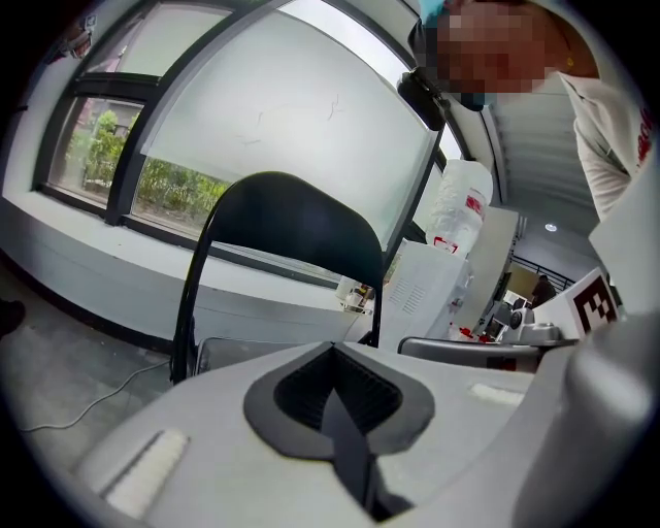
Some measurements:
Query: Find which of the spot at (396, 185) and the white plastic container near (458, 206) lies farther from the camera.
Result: The spot at (396, 185), it's more distant.
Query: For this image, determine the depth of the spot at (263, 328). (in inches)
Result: The camera is 23.3 in from the spot at (263, 328).
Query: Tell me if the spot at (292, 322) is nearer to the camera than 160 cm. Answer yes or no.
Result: yes
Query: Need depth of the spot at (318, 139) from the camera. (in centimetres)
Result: 73.0 cm or so.
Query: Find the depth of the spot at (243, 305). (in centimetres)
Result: That's 52.6 cm.
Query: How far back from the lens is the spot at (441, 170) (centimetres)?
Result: Close to 122.9 cm.
